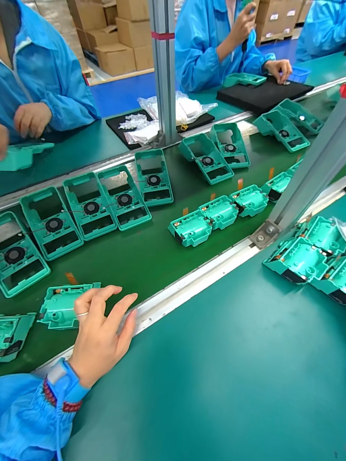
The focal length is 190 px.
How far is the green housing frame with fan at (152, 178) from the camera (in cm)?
50.2
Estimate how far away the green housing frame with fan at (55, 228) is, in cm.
43.0
